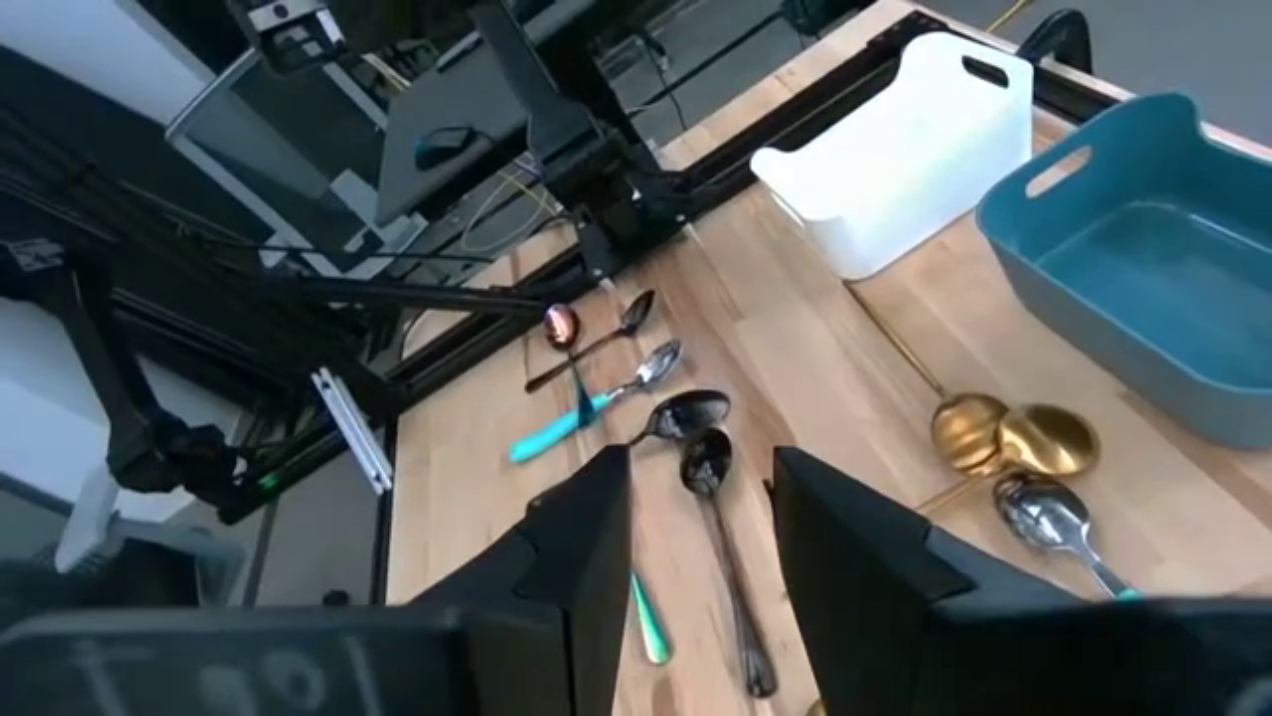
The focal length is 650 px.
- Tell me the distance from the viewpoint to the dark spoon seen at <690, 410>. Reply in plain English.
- From the lens, the dark spoon seen at <690, 410> is about 53.6 centimeters away.
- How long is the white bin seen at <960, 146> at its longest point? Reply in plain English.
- The maximum extent of the white bin seen at <960, 146> is roughly 19.9 centimeters.
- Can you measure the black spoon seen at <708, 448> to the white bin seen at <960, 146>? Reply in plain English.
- The black spoon seen at <708, 448> and the white bin seen at <960, 146> are 29.4 centimeters apart.
